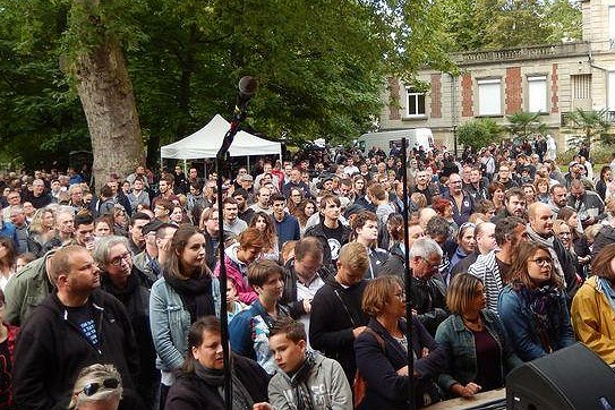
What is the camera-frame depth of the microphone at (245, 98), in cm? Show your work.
Edge pixels: (251, 75), (234, 123)
Physical span parallel to the image plane ≈ 23.3 cm
Apparent span = sqrt((251 - 234)^2 + (123 - 75)^2) = 51 px
Focal length ≈ 700 px
Distance = focal length * physical span / apparent span = 700 * 23.3 / 51 = 319.8 cm
